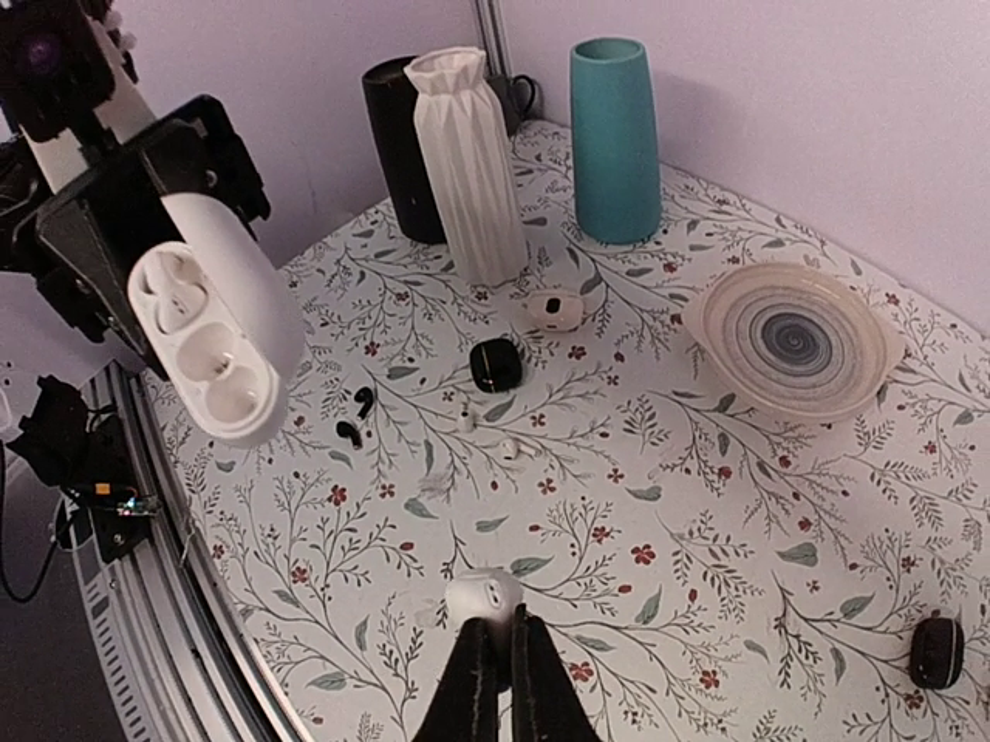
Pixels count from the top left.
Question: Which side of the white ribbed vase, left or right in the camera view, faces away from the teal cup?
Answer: left

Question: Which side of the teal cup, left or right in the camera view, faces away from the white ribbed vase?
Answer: right

